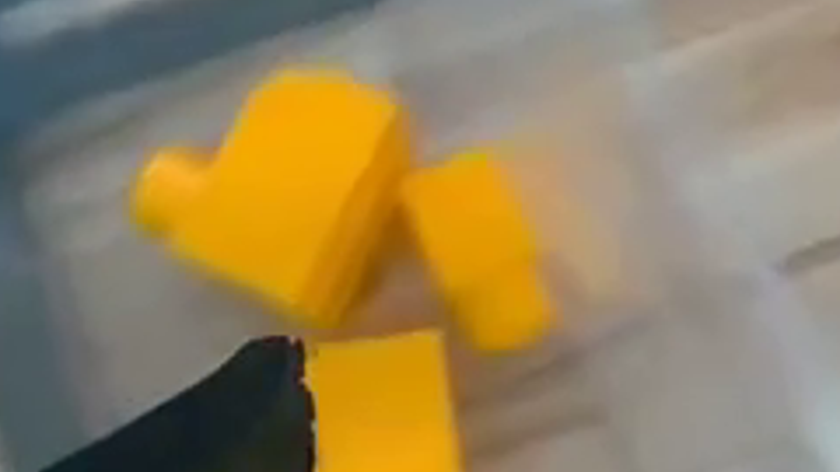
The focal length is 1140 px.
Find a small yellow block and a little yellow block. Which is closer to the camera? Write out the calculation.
Small yellow block: pixel (460, 197), depth ≈ 33.7 cm
Little yellow block: pixel (288, 204), depth ≈ 30.2 cm
Compare the depths: 30.2 < 33.7
Answer: little yellow block
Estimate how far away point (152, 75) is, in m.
0.379
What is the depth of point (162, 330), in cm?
35.9
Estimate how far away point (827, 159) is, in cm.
38.1
